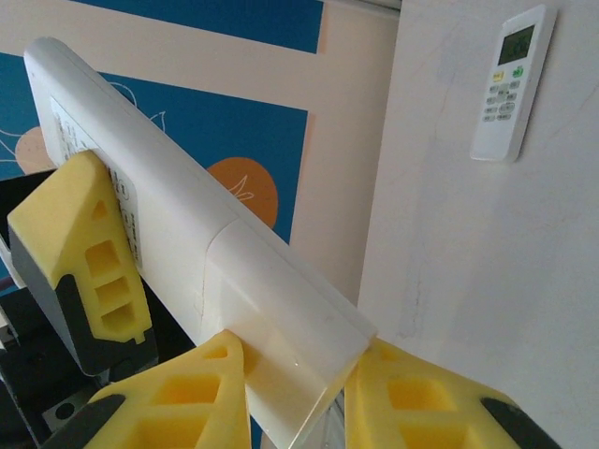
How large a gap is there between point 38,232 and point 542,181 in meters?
0.336

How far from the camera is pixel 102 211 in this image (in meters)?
0.111

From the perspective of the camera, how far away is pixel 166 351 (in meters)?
0.149

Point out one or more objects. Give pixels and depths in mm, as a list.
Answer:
- white remote [187,234]: 87 mm

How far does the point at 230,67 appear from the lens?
659 millimetres

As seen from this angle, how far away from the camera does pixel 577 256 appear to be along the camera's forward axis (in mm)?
257

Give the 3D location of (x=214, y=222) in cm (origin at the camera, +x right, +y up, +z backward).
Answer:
(-1.9, 0.1, -8.3)

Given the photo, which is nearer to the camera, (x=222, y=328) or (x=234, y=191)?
(x=222, y=328)

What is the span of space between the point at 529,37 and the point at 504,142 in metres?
0.089

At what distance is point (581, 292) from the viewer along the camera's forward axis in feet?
0.822

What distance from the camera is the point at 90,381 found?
0.470 feet

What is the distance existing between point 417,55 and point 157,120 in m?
0.444

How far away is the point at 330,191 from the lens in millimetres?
702

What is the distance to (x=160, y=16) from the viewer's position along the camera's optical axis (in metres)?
0.633

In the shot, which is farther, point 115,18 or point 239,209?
point 115,18

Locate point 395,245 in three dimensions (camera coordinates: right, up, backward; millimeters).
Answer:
(145, -31, -547)

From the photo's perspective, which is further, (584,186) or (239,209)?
(584,186)
